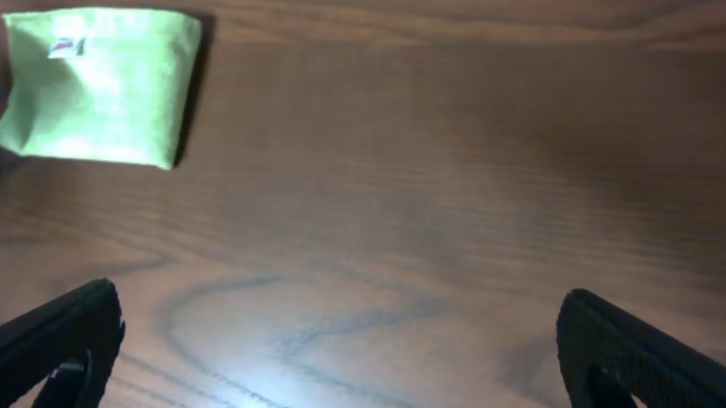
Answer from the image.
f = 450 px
The sideways and vertical offset from the gripper's axis to the white tag at <66, 48> is 21.5 centimetres left and 0.1 centimetres up.
The gripper's remaining advance to be level with the white tag at <66, 48> is 28.5 centimetres.
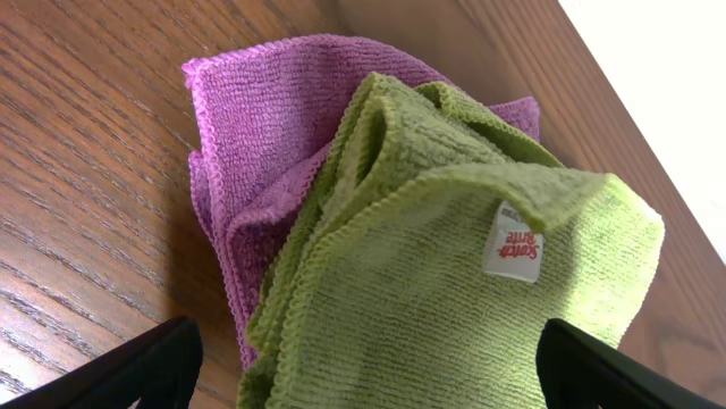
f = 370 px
The sideways and vertical offset from the gripper's axis to the white tag is 4.5 centimetres right and 1.2 centimetres up.
The gripper's remaining advance to be level with the white tag is 2.2 centimetres.
